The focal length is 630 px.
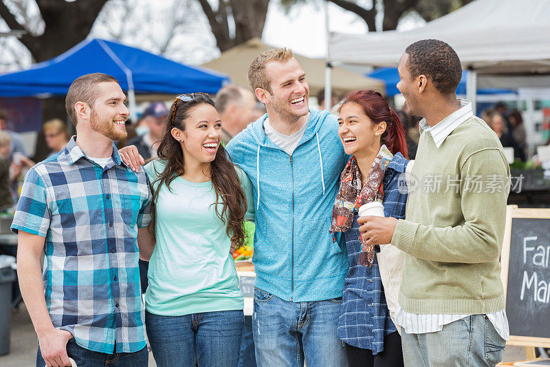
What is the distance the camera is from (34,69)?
874 cm

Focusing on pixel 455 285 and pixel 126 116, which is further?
pixel 126 116

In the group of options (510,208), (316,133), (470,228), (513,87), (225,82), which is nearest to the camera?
(470,228)

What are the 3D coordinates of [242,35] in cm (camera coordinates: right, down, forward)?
(-86, -388, 1659)

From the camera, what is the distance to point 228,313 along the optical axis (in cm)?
299

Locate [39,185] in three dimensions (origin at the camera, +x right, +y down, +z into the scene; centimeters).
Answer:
(-100, 1, 267)

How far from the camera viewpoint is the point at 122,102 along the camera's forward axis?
9.61ft

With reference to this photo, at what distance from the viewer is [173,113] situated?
321 centimetres

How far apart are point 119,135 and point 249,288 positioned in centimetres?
160

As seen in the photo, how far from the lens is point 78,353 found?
2.72m

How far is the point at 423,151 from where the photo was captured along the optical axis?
2.54m

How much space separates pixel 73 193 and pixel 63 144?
590 cm

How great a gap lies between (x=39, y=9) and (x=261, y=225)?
36.6ft

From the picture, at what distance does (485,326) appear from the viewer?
2.37m

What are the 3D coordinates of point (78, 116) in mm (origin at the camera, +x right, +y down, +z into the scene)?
(-888, -305, 2857)

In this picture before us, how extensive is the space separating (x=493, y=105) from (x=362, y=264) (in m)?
21.4

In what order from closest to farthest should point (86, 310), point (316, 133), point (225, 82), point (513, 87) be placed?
point (86, 310) → point (316, 133) → point (225, 82) → point (513, 87)

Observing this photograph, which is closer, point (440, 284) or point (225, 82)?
point (440, 284)

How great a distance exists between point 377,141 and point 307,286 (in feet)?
2.52

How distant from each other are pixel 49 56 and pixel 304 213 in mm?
11233

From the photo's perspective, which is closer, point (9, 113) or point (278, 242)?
point (278, 242)

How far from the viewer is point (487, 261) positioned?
2361mm

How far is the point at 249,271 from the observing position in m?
4.17
